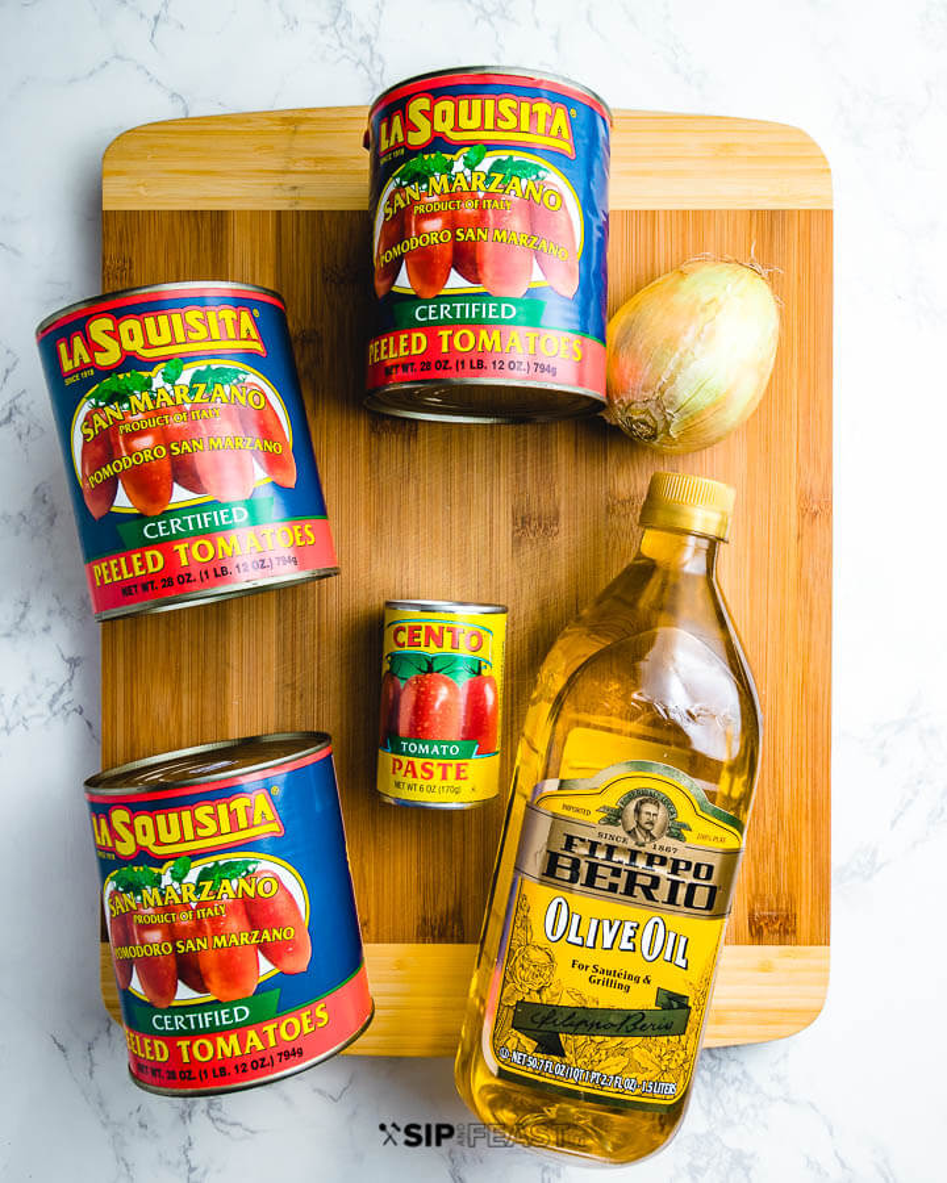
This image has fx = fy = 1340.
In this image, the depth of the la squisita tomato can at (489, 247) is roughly 20.5 inches.
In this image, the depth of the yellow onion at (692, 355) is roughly 22.2 inches.
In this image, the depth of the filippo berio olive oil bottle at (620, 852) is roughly 21.4 inches.
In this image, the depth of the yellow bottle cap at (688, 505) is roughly 21.5 inches.
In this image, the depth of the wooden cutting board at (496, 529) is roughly 24.3 inches.
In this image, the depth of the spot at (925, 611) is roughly 25.4 inches.
